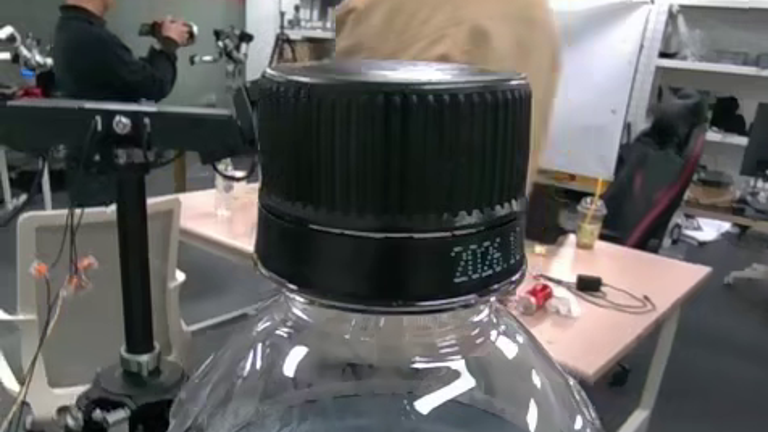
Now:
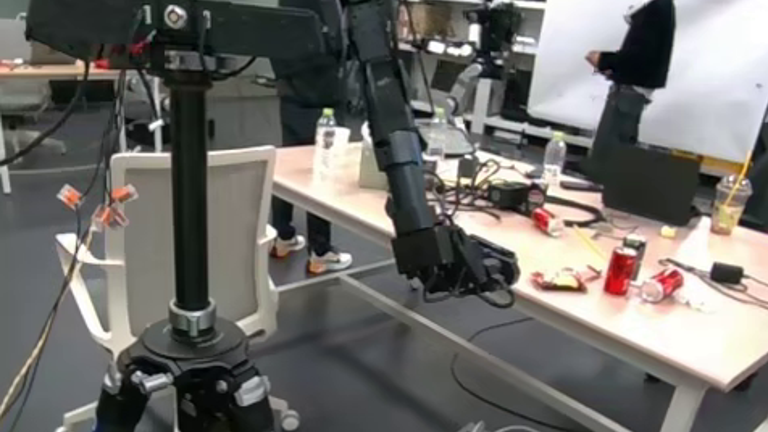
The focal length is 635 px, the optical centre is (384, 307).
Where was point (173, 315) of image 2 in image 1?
[124, 360]
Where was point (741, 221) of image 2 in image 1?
[601, 235]
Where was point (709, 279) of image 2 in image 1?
[574, 289]
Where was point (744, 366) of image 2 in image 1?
[603, 361]
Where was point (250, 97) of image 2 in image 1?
hidden
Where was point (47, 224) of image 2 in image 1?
out of view
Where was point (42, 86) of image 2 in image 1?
out of view
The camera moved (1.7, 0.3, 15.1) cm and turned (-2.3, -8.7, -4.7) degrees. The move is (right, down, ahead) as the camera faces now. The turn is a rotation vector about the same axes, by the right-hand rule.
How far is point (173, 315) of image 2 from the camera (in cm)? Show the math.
In image 1: (124, 360)
Lens distortion: small
Corrected for the turn = (124, 360) rotated by (2.3, 8.7, 4.7) degrees = (229, 316)
Shift in x = 229 - 173 = 56 px
Pixels from centre = 229 - 384 = -155 px
Depth = (focal length * move right - pixels from centre * move ahead) / shift = (635 * 1.7 - (-155) * 15.1) / 56 = (1079.5 - (-2340.5)) / 56 = 3420 / 56 = 61.1 cm
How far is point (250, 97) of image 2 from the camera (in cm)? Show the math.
In image 1: hidden, so can't triangulate
Depth by eye ≈ 631.2 cm
